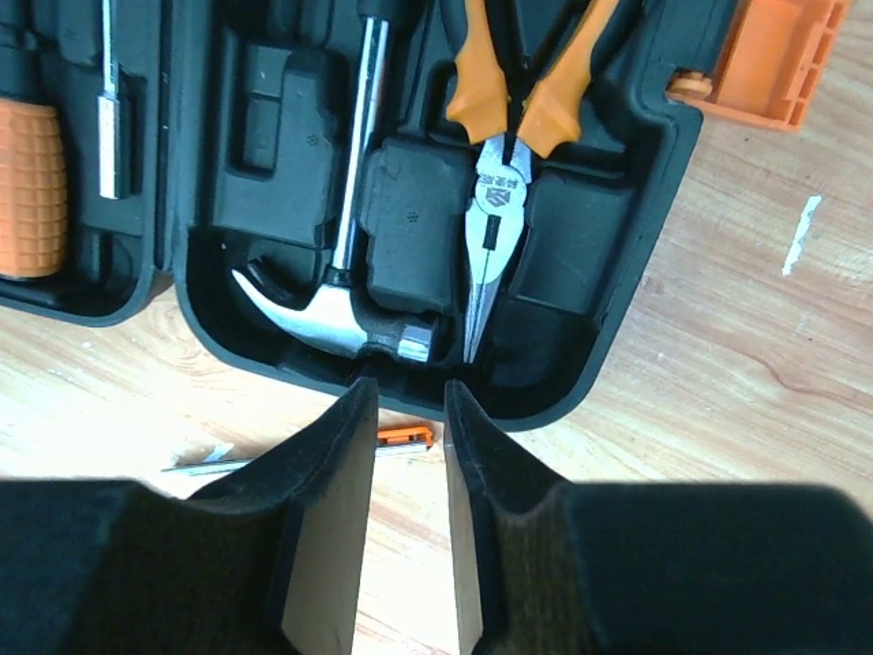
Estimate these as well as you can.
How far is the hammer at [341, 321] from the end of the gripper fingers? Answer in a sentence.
The separation between the fingertips and the hammer at [341, 321] measures 0.044 m.

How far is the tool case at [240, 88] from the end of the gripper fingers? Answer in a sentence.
The separation between the fingertips and the tool case at [240, 88] measures 0.109 m.

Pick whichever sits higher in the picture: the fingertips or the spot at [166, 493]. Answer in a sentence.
The fingertips are higher in the picture.

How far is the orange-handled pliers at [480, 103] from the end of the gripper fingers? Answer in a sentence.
The separation between the fingertips and the orange-handled pliers at [480, 103] measures 0.085 m.

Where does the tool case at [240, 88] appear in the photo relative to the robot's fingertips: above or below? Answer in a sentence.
The tool case at [240, 88] appears above the robot's fingertips in the photo.

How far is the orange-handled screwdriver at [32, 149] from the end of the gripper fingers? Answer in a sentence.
The separation between the fingertips and the orange-handled screwdriver at [32, 149] measures 0.158 m.

